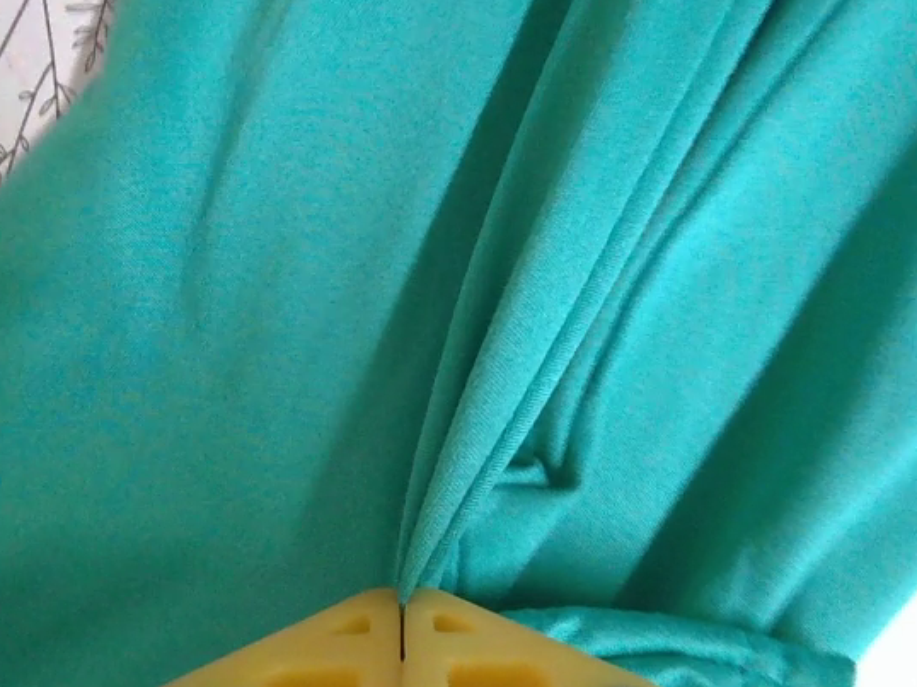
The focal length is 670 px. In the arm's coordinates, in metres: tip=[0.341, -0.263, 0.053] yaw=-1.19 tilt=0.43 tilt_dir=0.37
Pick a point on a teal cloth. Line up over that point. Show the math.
Teal cloth: pixel (503, 288)
Where the gripper would land: (400, 568)
Gap right in the image ~ 0.018 m
Gap up in the image ~ 0.049 m
Image right, in the arm's axes = (cos(yaw), sin(yaw)) = (cos(-1.19), sin(-1.19)) = (0.372, -0.928)
Image up, in the arm's axes = (-sin(yaw), cos(yaw)) = (0.928, 0.372)
Move = gap right * image right + gap up * image up = 0.018 * (0.372, -0.928) + 0.049 * (0.928, 0.372) = (0.052, 0.002) m
Goal = tip + move = (0.341, -0.263) + (0.052, 0.002) = (0.393, -0.261) m
Length of the move = sqrt(0.052**2 + 0.002**2) = 0.052 m
Already lined up (within 0.02 m)? 0.052 >= 0.02, so no
